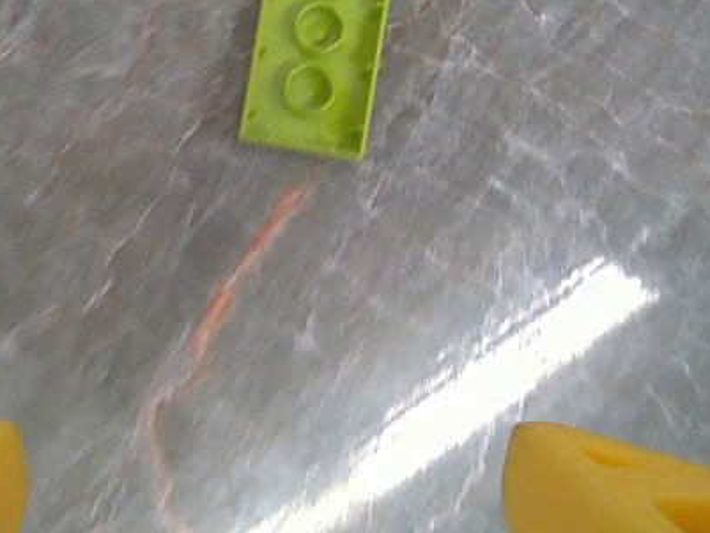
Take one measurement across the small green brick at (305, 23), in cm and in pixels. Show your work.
Actual size: about 3.2 cm
Endpoints: (261, 15), (383, 37)
Size in the image = sqrt((383 - 261)^2 + (37 - 15)^2) = 124 px
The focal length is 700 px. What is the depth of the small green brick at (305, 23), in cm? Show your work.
Depth = focal length * actual size / size in the image = 700 * 3.2 / 124 = 18.1 cm
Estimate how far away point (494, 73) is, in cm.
19.2
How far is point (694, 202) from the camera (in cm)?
19.6
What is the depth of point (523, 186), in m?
0.192
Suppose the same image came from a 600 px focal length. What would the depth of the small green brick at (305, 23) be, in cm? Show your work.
Depth = focal length * actual size / size in the image = 600 * 3.2 / 124 = 15.5 cm
